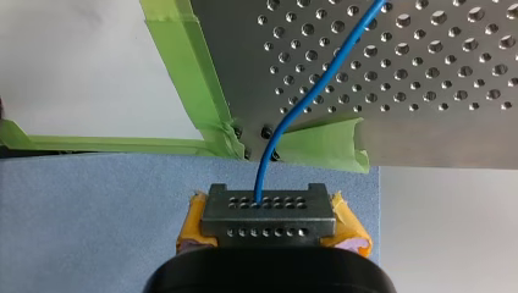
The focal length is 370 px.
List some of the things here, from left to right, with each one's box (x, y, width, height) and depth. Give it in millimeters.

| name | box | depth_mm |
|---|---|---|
| white sheet | [0, 0, 202, 139] | 345 |
| perforated metal plate | [193, 0, 325, 168] | 261 |
| green masking tape | [276, 118, 94, 55] | 313 |

